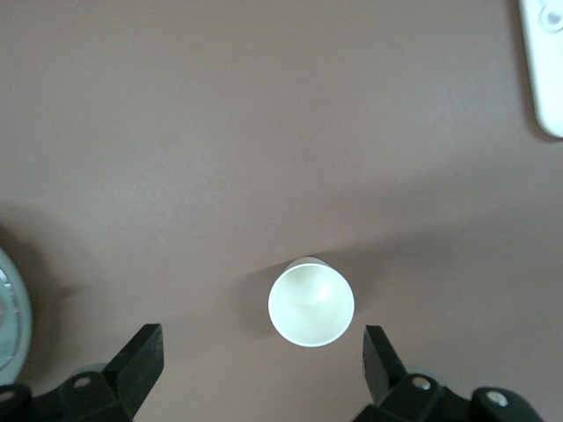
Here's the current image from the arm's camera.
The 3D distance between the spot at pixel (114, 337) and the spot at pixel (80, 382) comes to 32.9 centimeters.
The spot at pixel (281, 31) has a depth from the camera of 37.1 centimeters.
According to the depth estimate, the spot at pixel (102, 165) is 37.8 centimeters from the camera.
